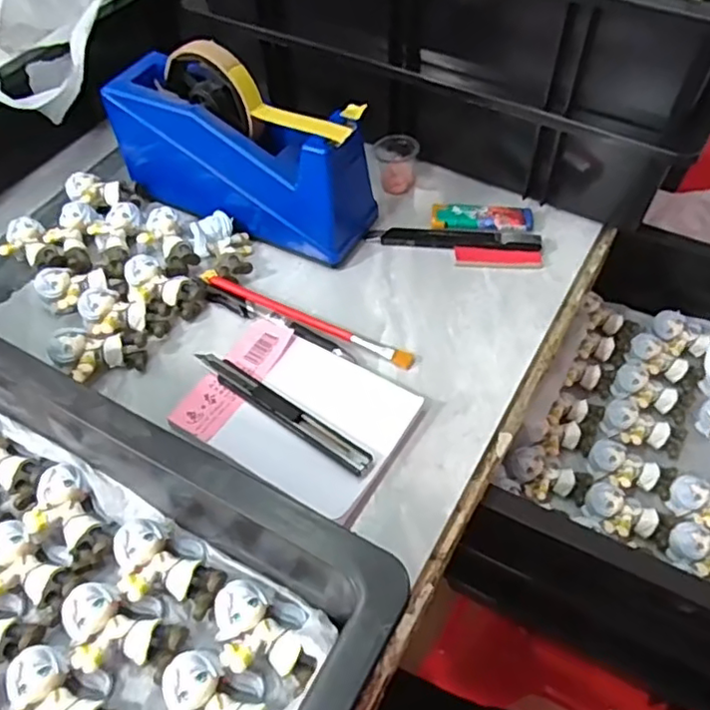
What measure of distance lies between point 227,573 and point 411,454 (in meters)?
0.13

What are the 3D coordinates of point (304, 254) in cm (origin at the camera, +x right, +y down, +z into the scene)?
(-3.9, -7.8, 48.5)

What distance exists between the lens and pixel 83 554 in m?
0.34

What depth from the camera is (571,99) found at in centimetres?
42.9

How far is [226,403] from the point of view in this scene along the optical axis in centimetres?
39.8

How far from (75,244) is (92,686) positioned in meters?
0.31

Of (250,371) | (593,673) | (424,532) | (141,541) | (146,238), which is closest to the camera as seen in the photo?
(141,541)

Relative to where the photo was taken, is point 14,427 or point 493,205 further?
point 493,205

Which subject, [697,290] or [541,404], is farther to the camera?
[697,290]

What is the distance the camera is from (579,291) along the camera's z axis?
472 mm

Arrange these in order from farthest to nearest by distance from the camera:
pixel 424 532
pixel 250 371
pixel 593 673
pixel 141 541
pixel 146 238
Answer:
pixel 593 673, pixel 146 238, pixel 250 371, pixel 424 532, pixel 141 541

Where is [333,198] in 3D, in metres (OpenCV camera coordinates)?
(-0.015, -0.108, 0.433)

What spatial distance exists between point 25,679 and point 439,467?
0.24 meters

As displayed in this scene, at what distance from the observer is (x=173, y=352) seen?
1.437 feet

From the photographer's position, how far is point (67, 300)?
1.441 feet

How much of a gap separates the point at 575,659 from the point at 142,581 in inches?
17.24

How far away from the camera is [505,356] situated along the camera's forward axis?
1.394 feet

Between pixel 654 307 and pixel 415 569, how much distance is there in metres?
0.40

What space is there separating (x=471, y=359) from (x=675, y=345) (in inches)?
9.93

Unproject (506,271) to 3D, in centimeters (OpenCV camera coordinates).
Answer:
(11.3, -6.3, 47.1)

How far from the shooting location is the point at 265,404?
15.25 inches

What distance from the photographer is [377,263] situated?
1.578 feet
